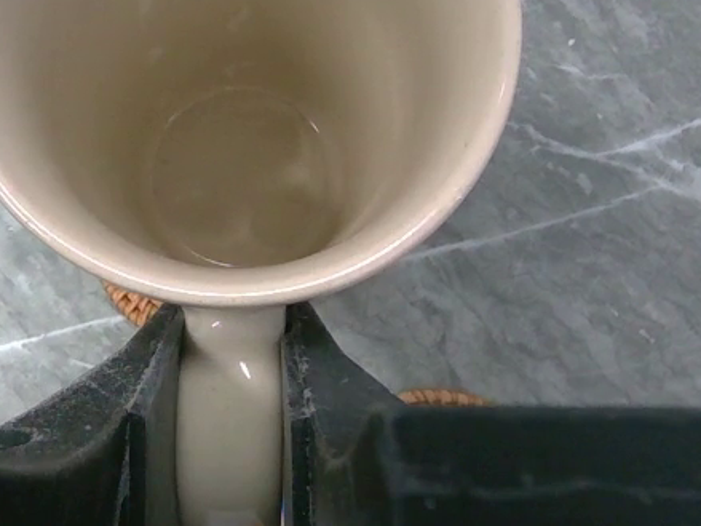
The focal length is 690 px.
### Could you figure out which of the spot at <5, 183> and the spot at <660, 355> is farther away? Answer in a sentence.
It would be the spot at <660, 355>.

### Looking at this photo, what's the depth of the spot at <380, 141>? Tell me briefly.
170 millimeters or so.

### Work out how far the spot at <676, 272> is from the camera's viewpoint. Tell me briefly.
Around 304 millimeters.

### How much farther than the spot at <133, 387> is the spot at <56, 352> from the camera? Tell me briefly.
182 millimeters, approximately.

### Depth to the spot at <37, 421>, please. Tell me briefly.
Close to 79 millimeters.

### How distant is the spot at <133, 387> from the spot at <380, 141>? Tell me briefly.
approx 98 millimeters

